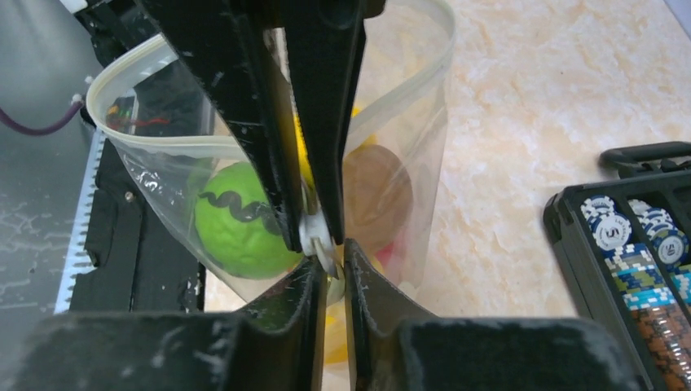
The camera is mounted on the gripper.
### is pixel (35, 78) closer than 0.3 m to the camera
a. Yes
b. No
b

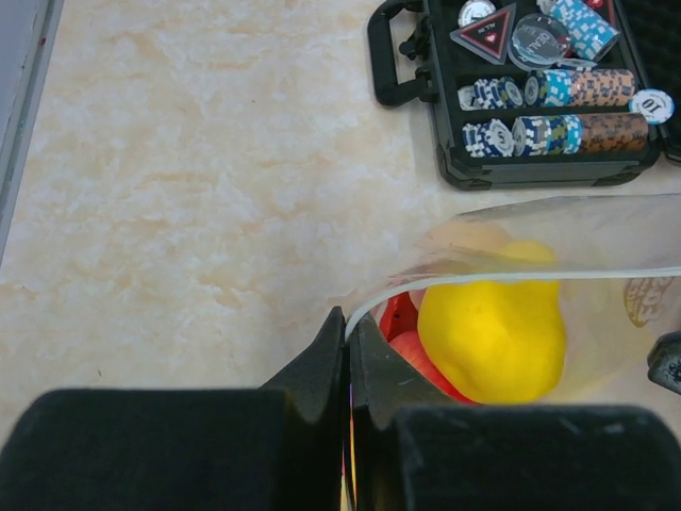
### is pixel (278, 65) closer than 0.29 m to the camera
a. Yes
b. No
b

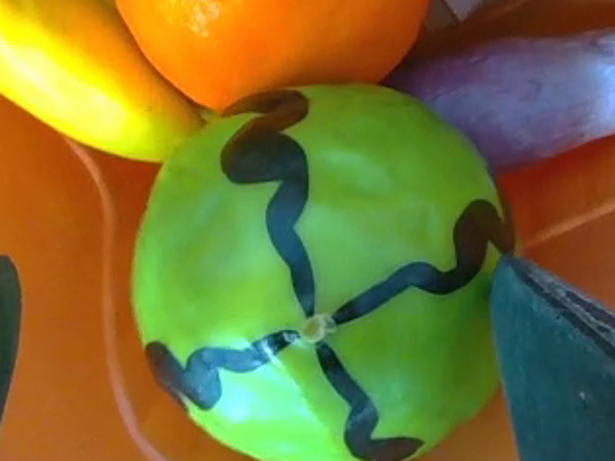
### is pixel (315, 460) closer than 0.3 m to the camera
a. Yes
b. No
a

